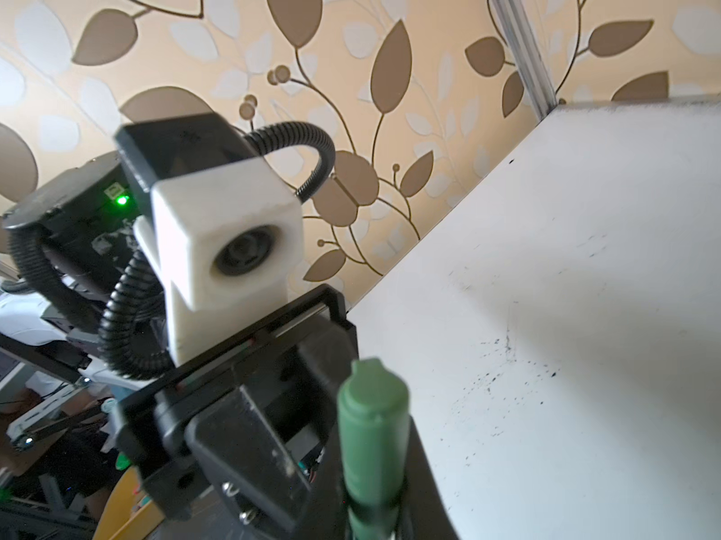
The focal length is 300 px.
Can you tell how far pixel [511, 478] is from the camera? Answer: 30.3 cm
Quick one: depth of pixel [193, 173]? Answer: 7.6 cm
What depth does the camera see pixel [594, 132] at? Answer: 51.5 cm
